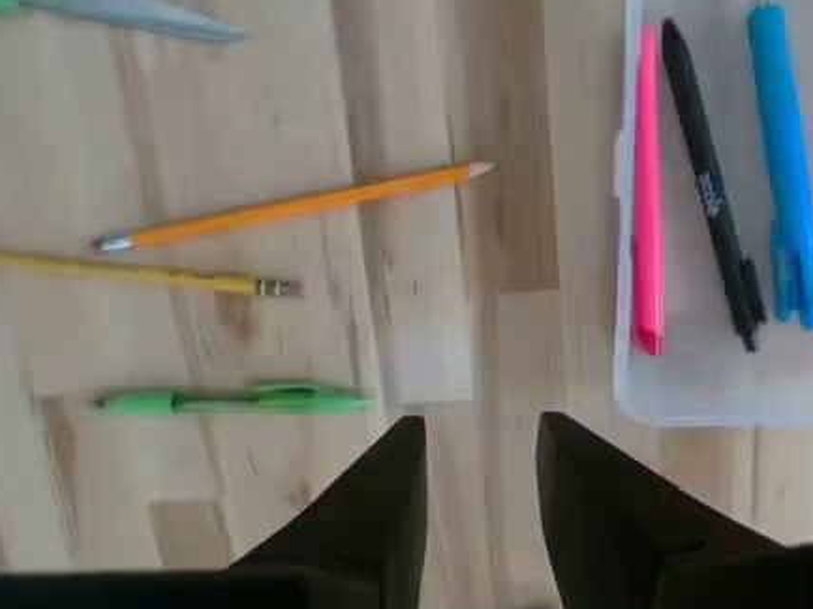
Which way, left or right in the camera view, would the green pen at (231, 397) need to slide to close the horizontal gap with the blue pen at (785, 166)?
Right.

From the camera's view, does putting your hand on the right side of the black pen at (710, 173) and pushing move the black pen at (710, 173) toward the yellow pencil at (92, 269)?
Yes.

On the horizontal interval spanning the centers of the yellow pencil at (92, 269) and the green pen at (231, 397), which end, left or right, is the yellow pencil at (92, 269) at?
Left.

Panning which way, right or left, would be sensible if you want the blue pen at (785, 166) centred in the shot?
Right.

Suppose the photo is turned upside down. Does the black pen at (710, 173) end up nearer the bottom than the green pen at (231, 397)?
Yes.

If the gripper and the black pen at (710, 173) were listed in the camera's left-to-right order, would the black pen at (710, 173) come last?
Yes.

